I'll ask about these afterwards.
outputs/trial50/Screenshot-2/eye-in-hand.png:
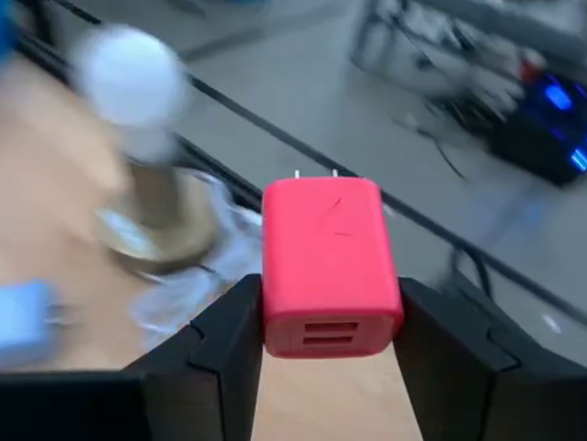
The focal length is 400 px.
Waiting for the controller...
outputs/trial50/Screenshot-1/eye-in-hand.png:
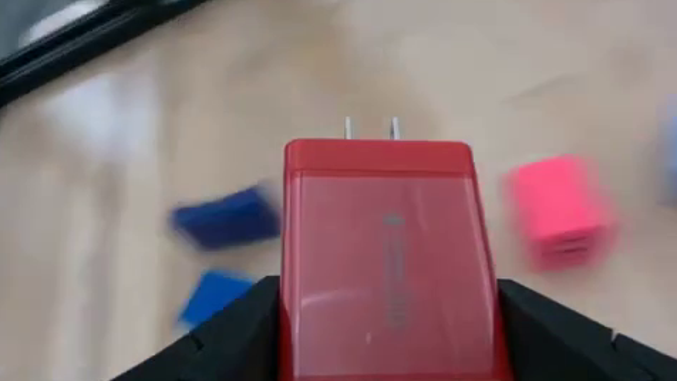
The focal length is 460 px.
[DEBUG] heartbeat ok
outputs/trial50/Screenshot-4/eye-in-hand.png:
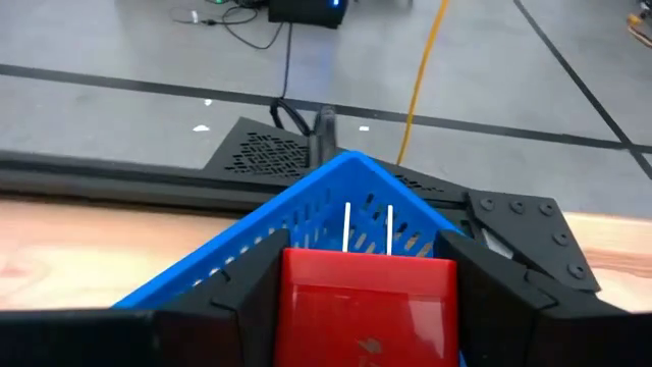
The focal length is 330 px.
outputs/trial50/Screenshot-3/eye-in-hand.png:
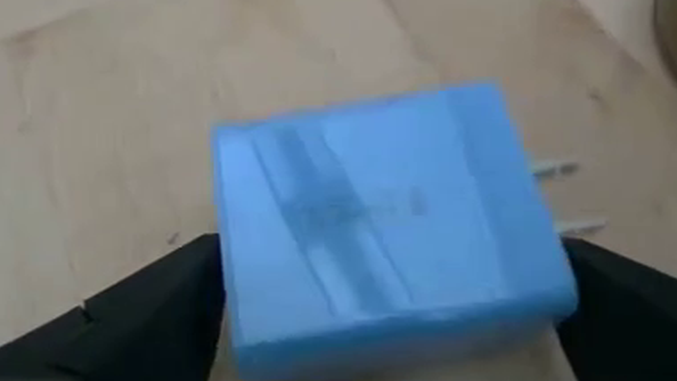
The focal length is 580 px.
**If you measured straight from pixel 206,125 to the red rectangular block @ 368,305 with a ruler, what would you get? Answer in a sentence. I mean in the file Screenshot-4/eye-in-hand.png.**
The estimated distance from the red rectangular block @ 368,305 to pixel 206,125 is 135.5 cm.

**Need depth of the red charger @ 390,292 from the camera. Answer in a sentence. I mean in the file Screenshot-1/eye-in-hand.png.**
The distance from the camera to the red charger @ 390,292 is 8.8 cm.

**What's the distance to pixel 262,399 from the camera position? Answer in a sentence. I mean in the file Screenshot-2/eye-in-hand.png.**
Seen from the camera, pixel 262,399 lies at a depth of 24.9 cm.

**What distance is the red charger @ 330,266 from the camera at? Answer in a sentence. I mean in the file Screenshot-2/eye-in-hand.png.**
The distance from the camera to the red charger @ 330,266 is 8.8 cm.

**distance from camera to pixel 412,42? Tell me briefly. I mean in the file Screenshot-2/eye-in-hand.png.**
Pixel 412,42 is at a depth of 261.9 cm.

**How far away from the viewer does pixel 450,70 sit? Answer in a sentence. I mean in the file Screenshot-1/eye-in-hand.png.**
The estimated depth of pixel 450,70 from the camera is 30.9 cm.

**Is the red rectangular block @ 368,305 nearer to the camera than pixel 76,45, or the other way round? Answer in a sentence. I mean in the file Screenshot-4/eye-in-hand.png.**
Comparing pixel 76,45 with the red rectangular block @ 368,305, the nearer to the camera is the red rectangular block @ 368,305.

